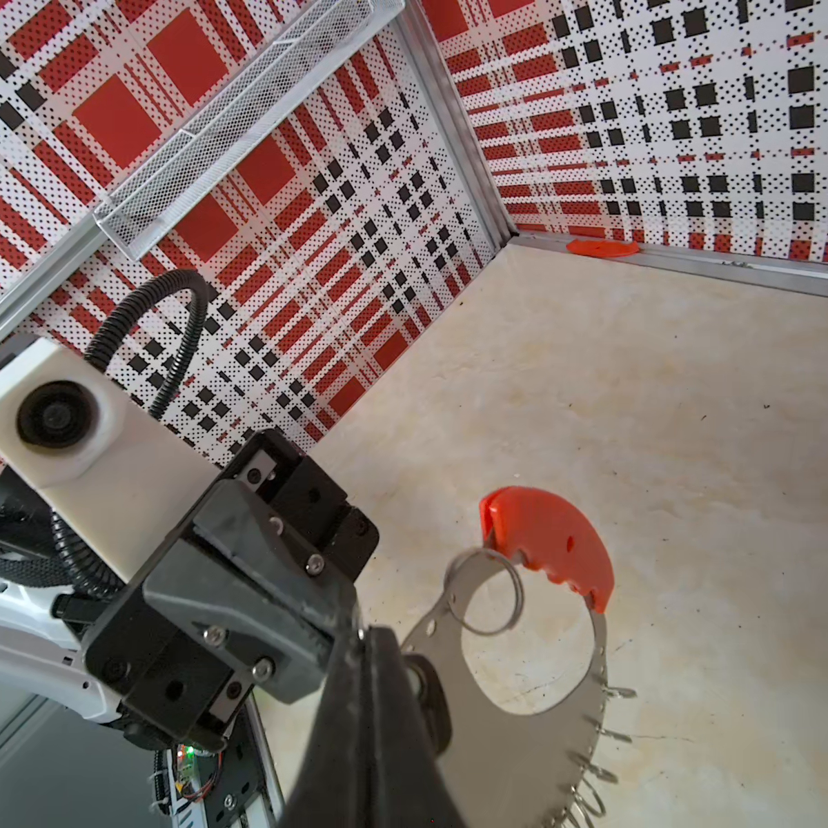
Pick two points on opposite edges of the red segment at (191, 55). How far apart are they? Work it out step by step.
Real size ~ 6.6 cm
Edge pixels: (167, 73), (210, 42)
Size in pixels = sqrt((210 - 167)**2 + (73 - 42)**2) = 53 px
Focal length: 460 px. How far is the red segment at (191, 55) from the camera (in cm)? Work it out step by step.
Depth = focal length * real size / size in pixels = 460 * 6.6 / 53 = 57.3 cm
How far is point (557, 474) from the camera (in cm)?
50.0
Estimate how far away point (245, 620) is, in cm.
13.1
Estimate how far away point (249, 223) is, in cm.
67.6
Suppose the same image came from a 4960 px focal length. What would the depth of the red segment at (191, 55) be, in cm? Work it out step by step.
Depth = focal length * real size / size in pixels = 4960 * 6.6 / 53 = 617.7 cm
